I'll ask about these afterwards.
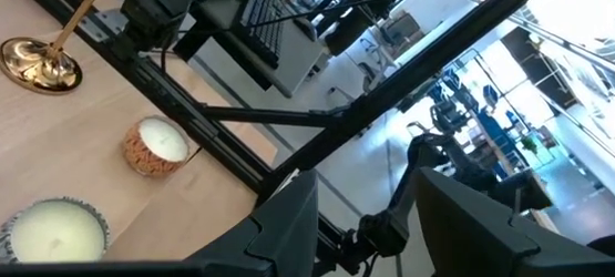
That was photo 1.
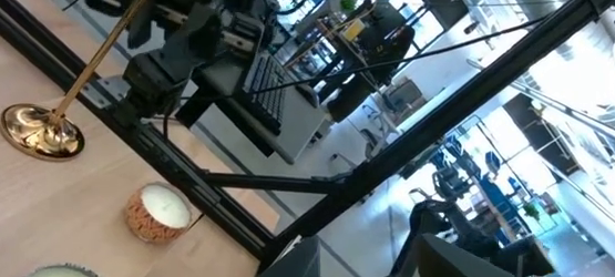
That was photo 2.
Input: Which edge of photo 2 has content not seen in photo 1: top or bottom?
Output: top
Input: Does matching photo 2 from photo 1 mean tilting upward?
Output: yes
